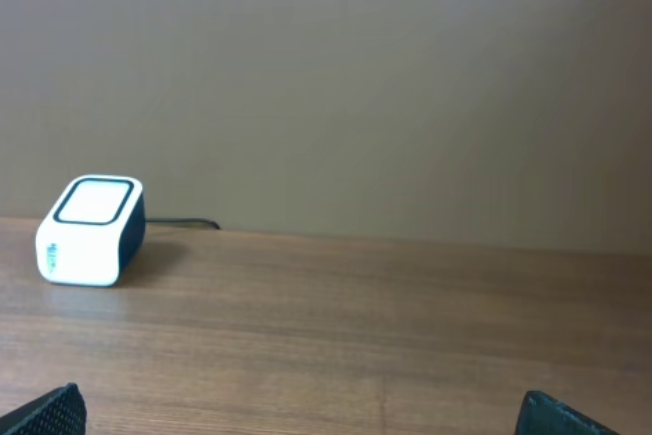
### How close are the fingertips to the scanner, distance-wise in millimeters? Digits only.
440

